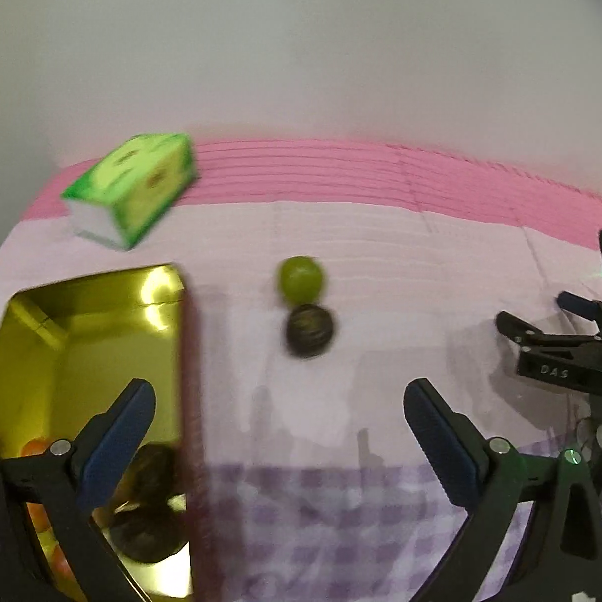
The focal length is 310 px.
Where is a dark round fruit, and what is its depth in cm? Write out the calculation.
Location: (310, 325)
Edge pixels: (310, 304), (310, 356)
Span in the image = 356 - 304 = 52 px
True span: about 3.6 cm
Depth = focal length * true span / span in the image = 310 * 3.6 / 52 = 21.5 cm
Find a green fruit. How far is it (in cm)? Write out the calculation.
Location: (302, 280)
Edge pixels: (301, 256), (301, 304)
Span in the image = 304 - 256 = 48 px
True span: about 3.5 cm
Depth = focal length * true span / span in the image = 310 * 3.5 / 48 = 22.6 cm
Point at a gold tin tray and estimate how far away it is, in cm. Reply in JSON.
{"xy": [73, 340], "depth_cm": 22.0}
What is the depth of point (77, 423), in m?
0.179
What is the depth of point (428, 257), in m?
0.263
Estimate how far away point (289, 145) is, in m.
0.386
